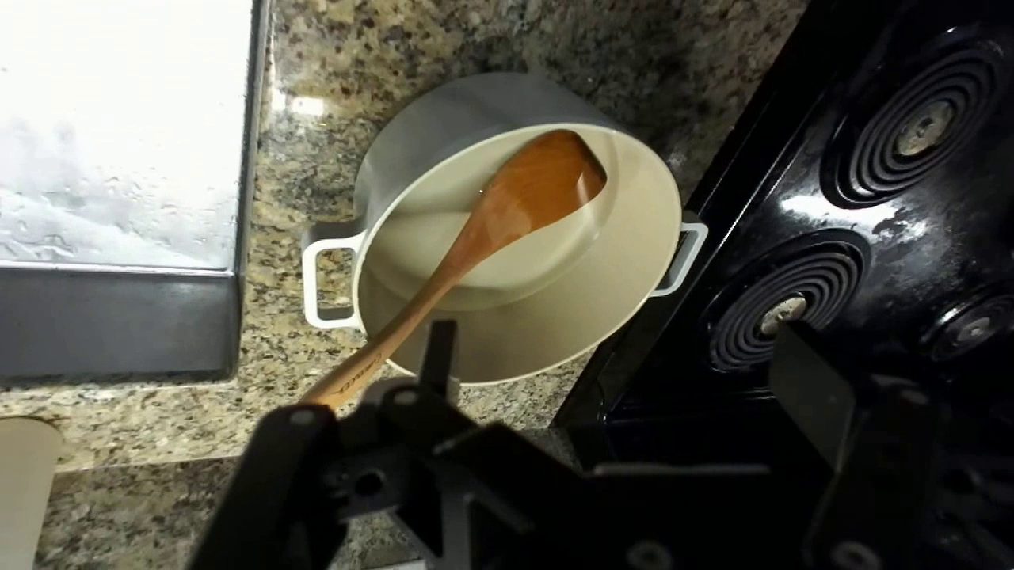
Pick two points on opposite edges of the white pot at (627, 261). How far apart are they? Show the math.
Real size ≈ 24.5 cm
Edge pixels: (367, 153), (612, 333)
Size in pixels = sqrt((612 - 367)^2 + (333 - 153)^2) = 304 px
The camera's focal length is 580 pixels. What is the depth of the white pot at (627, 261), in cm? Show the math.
Depth = focal length * real size / size in pixels = 580 * 24.5 / 304 = 46.7 cm
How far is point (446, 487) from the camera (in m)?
0.096
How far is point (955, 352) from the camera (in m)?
0.895
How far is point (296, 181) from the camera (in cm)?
42.6
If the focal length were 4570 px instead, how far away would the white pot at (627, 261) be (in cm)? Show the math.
Depth = focal length * real size / size in pixels = 4570 * 24.5 / 304 = 368.3 cm
